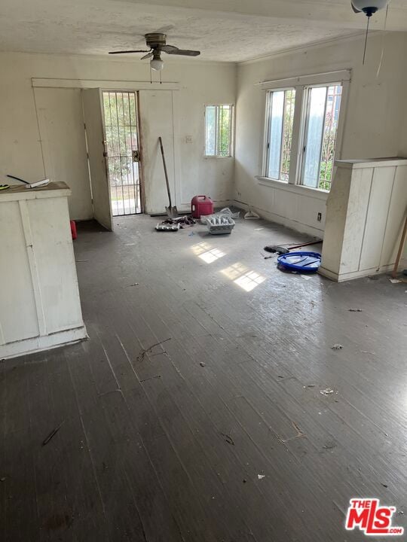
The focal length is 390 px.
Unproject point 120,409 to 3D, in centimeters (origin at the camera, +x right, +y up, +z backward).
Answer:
(-50, -85, -238)

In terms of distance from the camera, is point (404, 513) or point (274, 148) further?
point (274, 148)

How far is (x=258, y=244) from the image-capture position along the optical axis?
552 centimetres

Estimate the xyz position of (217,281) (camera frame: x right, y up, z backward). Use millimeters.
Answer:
(153, -120, -4262)

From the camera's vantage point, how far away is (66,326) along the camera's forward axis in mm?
3035

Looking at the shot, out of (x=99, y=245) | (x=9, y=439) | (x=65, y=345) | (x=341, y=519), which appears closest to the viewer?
(x=341, y=519)

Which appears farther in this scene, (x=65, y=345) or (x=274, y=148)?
(x=274, y=148)

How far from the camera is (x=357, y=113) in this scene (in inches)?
183

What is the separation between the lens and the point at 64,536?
1649mm

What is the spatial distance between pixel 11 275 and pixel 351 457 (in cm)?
241

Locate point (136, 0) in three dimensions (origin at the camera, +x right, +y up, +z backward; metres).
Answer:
(-0.47, 1.90, -2.73)

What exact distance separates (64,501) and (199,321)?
6.07 ft

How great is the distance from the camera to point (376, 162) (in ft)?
12.9

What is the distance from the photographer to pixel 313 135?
217 inches

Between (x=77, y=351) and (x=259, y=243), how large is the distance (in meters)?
3.27

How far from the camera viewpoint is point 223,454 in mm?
2053

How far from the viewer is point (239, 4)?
2.99 metres

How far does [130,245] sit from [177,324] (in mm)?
2426

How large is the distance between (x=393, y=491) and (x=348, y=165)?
2.99 meters

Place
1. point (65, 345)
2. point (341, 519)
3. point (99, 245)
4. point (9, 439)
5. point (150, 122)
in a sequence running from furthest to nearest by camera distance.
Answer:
point (150, 122) > point (99, 245) > point (65, 345) > point (9, 439) > point (341, 519)

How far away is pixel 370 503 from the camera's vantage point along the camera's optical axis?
179 cm

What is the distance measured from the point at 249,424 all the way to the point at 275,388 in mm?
384
